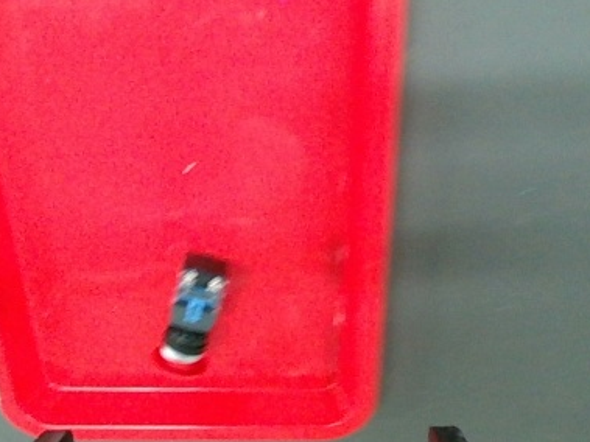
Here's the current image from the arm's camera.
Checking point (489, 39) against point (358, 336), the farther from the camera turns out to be point (358, 336).
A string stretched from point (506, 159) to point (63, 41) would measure 11 inches.
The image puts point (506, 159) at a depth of 15 inches.
